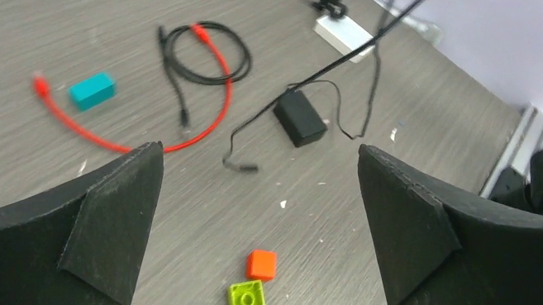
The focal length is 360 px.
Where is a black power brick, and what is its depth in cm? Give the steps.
Location: (303, 125)
Edges: (283, 95), (314, 141)
Size in the image = sqrt((314 - 283)**2 + (141 - 95)**2) = 55 px
Actual size ~ 7.8 cm
Distance from the camera = focal length * actual size / size in the image = 360 * 7.8 / 55 = 51.1 cm
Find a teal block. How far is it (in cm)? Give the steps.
Location: (94, 90)
Edges: (72, 101), (113, 80)
Size in the image = sqrt((113 - 72)**2 + (101 - 80)**2) = 46 px
Actual size ~ 5.4 cm
Distance from the camera = focal length * actual size / size in the image = 360 * 5.4 / 46 = 42.3 cm
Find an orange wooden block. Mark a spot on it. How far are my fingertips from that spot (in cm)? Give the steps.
Where the fingertips would meet: pixel (259, 151), depth ~ 14.9 cm
Orange wooden block: pixel (262, 259), depth ~ 37.5 cm
Ahead = object depth - fingertip depth = 37.5 - 14.9 = 22.6 cm
Right of the fingertips ~ -0.1 cm
Down from the fingertips ~ 14.0 cm
Total distance = sqrt(ahead**2 + right**2 + down**2) = sqrt(22.6**2 + (-0.1)**2 + 14.0**2) = 26.6 cm
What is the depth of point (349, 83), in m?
0.61
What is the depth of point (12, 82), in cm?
44.3
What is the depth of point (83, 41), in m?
0.51
